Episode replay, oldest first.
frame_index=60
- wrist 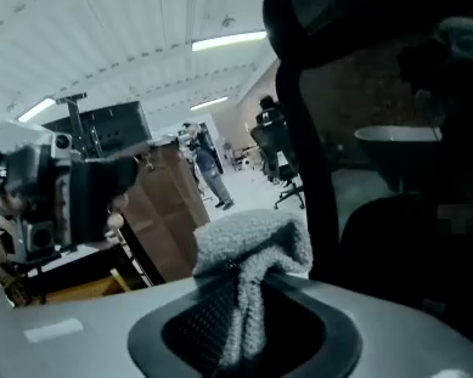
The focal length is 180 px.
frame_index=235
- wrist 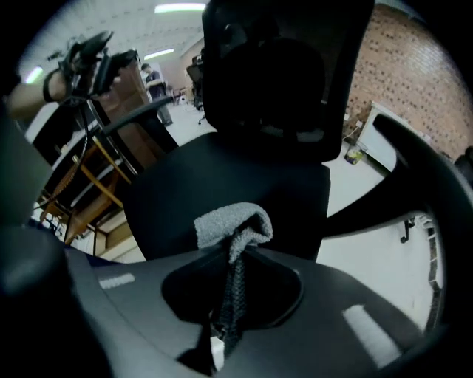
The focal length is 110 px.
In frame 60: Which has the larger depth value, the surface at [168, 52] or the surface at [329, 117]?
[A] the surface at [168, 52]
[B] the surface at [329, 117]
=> A
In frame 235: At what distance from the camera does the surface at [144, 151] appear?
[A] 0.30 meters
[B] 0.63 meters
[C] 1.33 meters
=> B
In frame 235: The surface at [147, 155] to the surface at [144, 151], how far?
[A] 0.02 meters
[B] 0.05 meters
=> B
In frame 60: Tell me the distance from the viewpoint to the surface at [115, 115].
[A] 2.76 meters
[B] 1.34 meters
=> B
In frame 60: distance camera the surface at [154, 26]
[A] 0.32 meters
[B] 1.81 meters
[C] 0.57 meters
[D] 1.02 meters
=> B
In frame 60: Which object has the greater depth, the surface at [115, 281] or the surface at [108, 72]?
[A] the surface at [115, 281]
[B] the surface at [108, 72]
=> B
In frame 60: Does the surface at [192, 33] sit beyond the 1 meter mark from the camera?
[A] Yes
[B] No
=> A
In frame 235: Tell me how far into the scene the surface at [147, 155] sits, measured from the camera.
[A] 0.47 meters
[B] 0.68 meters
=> B
